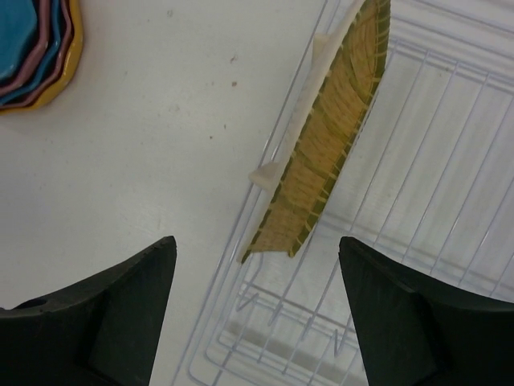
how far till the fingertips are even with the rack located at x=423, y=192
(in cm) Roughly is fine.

14

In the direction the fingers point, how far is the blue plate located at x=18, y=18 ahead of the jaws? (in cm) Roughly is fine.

24

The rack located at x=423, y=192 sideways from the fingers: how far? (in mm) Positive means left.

-174

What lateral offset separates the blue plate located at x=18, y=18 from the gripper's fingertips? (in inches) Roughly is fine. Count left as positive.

+9

